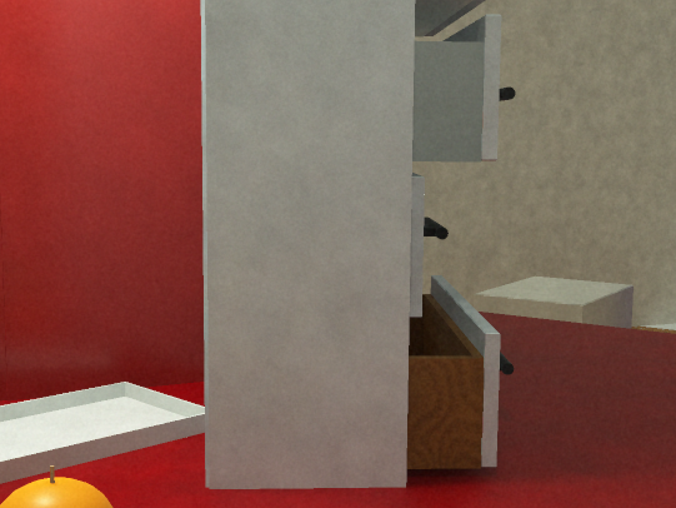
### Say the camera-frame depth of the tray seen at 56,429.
93.1cm

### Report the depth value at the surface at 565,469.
83.6cm

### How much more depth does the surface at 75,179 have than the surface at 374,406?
25.9cm

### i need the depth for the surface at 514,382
113.1cm

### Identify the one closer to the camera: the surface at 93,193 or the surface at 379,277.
The surface at 379,277

